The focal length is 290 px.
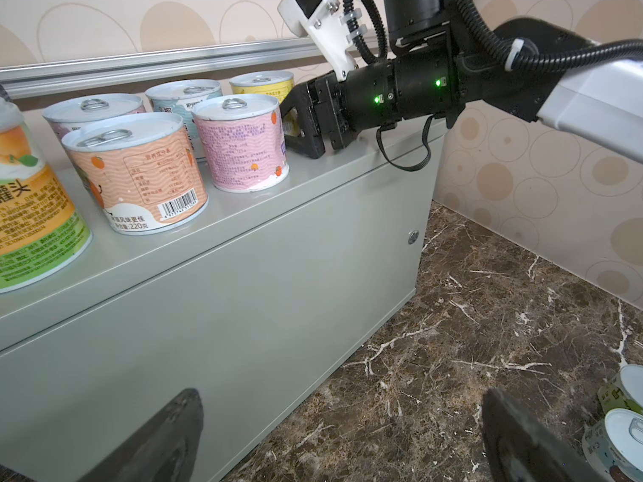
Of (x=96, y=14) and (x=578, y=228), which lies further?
(x=578, y=228)

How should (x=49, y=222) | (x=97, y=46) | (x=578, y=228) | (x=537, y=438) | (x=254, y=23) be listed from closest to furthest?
1. (x=537, y=438)
2. (x=49, y=222)
3. (x=97, y=46)
4. (x=254, y=23)
5. (x=578, y=228)

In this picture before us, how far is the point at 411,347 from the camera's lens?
0.52 meters

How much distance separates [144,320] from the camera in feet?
0.75

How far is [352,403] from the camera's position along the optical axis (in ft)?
1.50

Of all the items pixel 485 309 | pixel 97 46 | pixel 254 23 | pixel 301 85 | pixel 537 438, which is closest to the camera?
pixel 537 438

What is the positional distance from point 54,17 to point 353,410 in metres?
0.64

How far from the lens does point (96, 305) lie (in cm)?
20.5

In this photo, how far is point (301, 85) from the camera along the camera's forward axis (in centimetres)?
27.4

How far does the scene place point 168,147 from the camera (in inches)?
8.12

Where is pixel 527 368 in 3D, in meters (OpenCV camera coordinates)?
(0.362, 0.208, 0.471)

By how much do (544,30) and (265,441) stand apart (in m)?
0.54

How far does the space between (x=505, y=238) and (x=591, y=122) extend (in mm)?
610

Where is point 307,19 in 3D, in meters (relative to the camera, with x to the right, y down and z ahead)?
(-0.012, -0.194, 0.268)

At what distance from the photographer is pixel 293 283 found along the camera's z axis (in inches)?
12.83

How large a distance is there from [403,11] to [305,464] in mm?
510

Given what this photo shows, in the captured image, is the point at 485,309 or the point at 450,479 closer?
the point at 450,479

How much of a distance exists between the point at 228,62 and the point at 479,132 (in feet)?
2.18

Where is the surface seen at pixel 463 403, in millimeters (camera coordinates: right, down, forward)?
(229, 244, 440)

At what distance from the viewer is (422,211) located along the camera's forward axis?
1.539 ft

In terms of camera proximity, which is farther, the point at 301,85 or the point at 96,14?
the point at 96,14

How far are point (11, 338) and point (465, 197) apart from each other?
0.96 meters

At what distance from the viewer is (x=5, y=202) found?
0.17 meters
